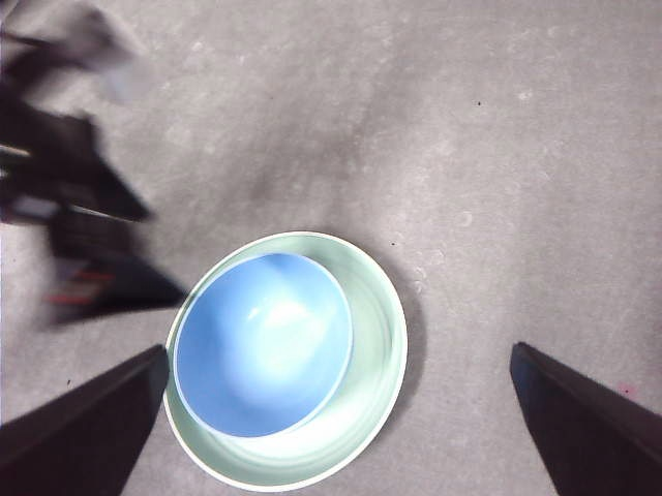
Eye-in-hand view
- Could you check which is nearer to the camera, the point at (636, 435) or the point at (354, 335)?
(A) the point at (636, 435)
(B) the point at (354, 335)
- (A) the point at (636, 435)
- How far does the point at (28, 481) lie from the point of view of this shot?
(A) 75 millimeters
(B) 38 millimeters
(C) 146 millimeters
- (A) 75 millimeters
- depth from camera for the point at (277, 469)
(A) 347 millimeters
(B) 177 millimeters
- (A) 347 millimeters
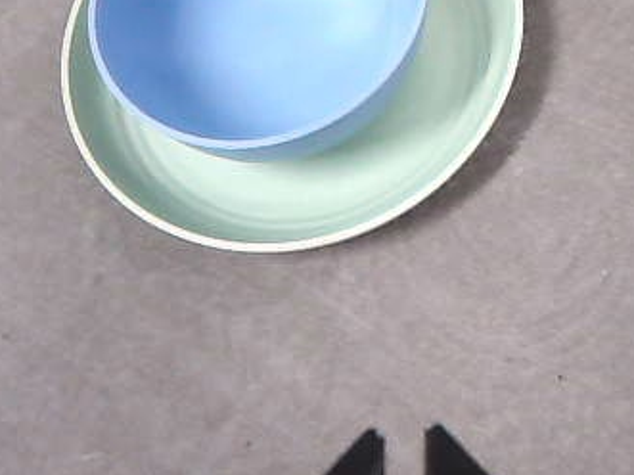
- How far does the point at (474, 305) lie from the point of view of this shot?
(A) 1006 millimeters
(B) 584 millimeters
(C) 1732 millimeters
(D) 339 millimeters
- (D) 339 millimeters
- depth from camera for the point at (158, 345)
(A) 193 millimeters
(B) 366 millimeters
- (B) 366 millimeters
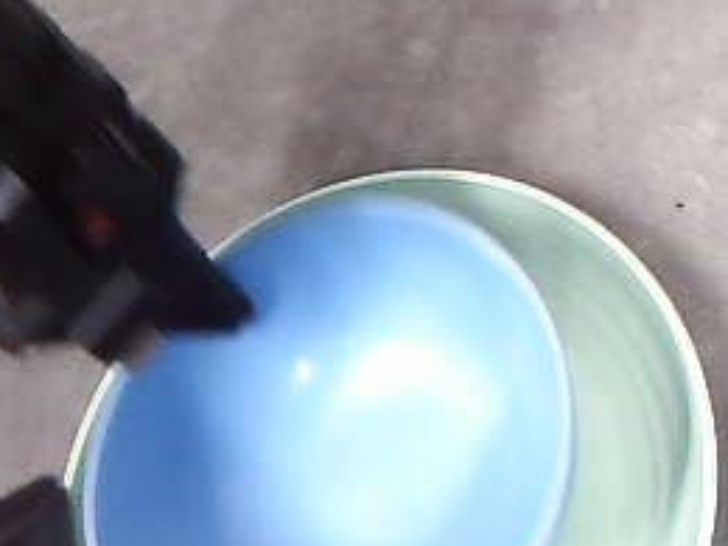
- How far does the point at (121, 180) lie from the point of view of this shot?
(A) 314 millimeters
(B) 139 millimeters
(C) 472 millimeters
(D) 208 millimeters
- (A) 314 millimeters
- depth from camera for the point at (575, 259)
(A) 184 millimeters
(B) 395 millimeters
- (B) 395 millimeters
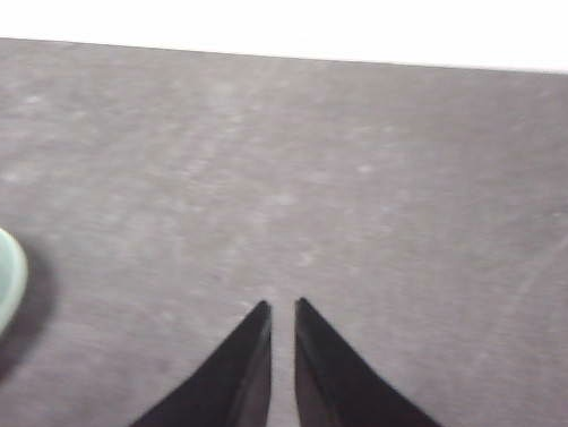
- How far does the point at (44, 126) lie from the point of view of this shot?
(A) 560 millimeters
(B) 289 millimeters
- (A) 560 millimeters
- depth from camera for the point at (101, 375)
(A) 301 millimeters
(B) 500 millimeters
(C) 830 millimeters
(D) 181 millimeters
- (A) 301 millimeters
